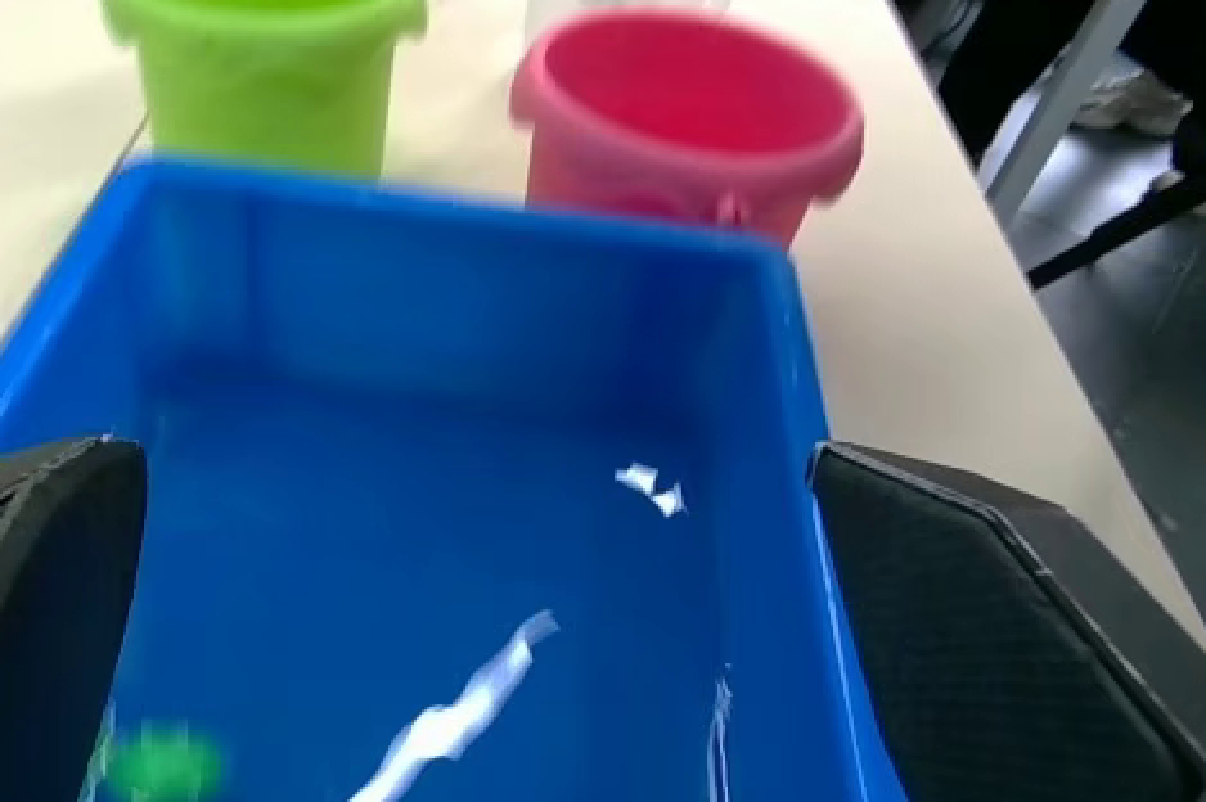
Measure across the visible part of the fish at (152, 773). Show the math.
Physical size ≈ 2.5 cm
Edge pixels: (105, 789), (220, 751)
Apparent size = √((220 − 105)² + (789 − 751)²) = 121 px
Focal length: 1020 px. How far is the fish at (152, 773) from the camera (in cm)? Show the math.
Distance from the camera = focal length × physical size ÷ apparent size = 1020 × 2.5 ÷ 121 = 21.1 cm
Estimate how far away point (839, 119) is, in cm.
35.2
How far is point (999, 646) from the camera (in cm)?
6.8
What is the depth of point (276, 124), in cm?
38.2
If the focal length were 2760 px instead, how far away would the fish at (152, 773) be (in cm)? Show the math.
Distance from the camera = focal length × physical size ÷ apparent size = 2760 × 2.5 ÷ 121 = 57.0 cm
